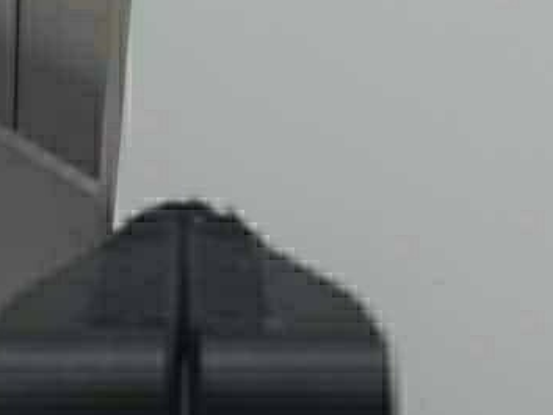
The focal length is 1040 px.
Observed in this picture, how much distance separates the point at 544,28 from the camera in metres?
1.33

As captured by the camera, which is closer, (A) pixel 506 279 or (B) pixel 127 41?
(A) pixel 506 279

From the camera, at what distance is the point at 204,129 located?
174.6cm

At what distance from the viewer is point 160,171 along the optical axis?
1.84 meters

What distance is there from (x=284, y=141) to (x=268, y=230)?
0.538ft

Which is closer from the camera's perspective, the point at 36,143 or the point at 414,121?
the point at 414,121

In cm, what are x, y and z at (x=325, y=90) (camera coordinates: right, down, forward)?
(7.2, -17.7, 156.7)

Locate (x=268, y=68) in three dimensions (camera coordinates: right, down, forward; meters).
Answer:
(-0.013, -0.218, 1.622)

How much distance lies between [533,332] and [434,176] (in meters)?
0.26

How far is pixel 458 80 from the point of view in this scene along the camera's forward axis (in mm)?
1427

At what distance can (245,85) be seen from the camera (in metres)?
1.66

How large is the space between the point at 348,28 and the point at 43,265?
2.876 feet

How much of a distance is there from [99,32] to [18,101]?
0.38 m

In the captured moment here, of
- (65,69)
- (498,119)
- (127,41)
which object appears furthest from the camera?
(65,69)

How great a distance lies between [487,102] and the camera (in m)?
1.41

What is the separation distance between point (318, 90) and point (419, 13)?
212 mm

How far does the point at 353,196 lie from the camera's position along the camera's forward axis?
1595 millimetres

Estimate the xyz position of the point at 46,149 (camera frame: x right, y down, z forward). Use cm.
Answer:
(-55.0, -13.9, 245.1)

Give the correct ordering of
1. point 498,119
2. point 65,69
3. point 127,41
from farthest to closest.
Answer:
point 65,69 → point 127,41 → point 498,119

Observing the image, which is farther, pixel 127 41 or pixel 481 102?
pixel 127 41

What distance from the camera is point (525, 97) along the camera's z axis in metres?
1.37

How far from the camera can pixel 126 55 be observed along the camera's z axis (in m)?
1.81

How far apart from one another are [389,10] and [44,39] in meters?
1.11
